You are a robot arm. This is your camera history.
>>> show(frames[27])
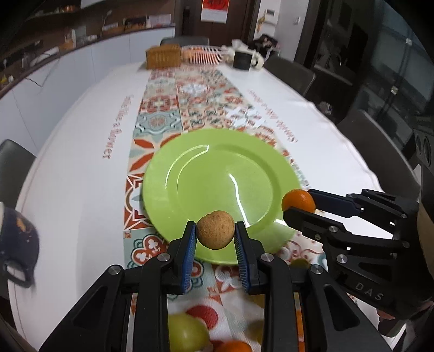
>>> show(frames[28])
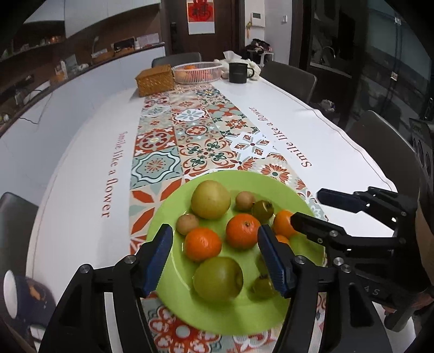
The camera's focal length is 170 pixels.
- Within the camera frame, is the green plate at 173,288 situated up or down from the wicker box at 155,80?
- down
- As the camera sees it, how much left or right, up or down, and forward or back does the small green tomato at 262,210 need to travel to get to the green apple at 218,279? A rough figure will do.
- 5 cm to the left, then 5 cm down, then 6 cm back
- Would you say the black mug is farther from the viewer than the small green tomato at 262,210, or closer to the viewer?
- farther
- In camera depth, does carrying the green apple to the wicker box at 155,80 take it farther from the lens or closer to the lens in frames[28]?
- farther
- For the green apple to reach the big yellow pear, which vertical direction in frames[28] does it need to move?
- up
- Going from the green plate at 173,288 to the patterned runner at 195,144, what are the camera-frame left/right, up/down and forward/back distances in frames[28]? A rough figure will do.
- 0 cm to the right, then 19 cm up, then 19 cm forward
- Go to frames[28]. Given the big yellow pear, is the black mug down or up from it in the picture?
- up
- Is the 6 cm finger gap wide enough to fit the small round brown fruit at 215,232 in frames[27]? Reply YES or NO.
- YES
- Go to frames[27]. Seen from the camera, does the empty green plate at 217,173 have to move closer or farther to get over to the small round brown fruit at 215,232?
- closer
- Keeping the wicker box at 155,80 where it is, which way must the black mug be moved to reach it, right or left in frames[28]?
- left
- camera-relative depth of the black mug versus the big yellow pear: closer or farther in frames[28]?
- farther
